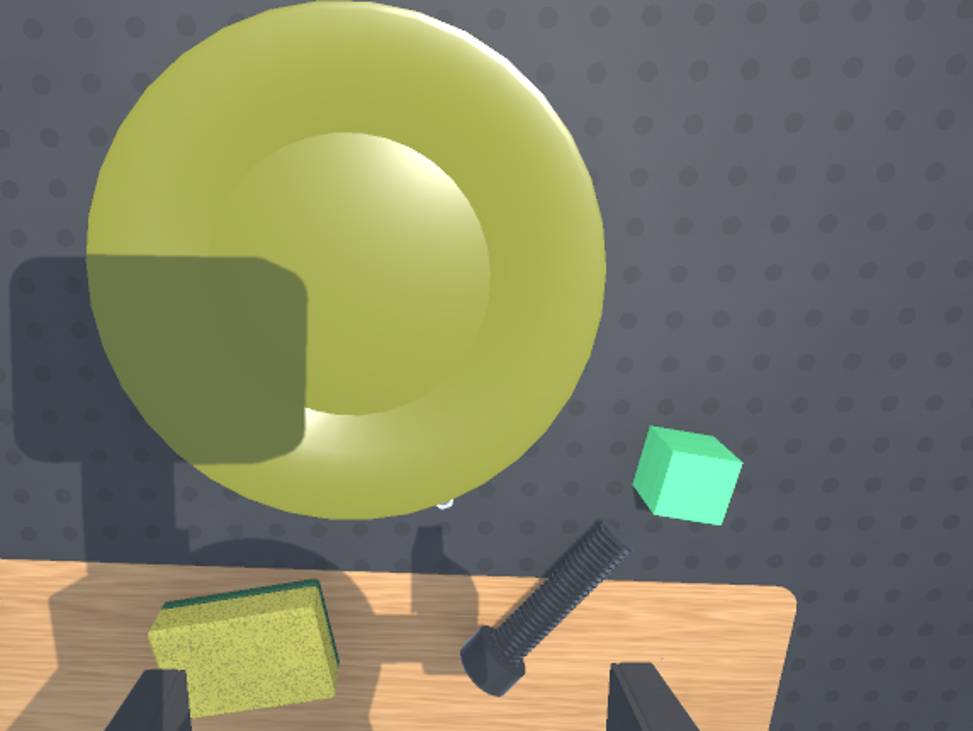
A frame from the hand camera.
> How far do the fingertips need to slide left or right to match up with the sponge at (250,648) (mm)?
Left: 72mm.
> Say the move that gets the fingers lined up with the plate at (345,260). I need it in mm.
Left: 22mm; up: 54mm.
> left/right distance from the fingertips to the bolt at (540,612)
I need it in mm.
Right: 72mm.
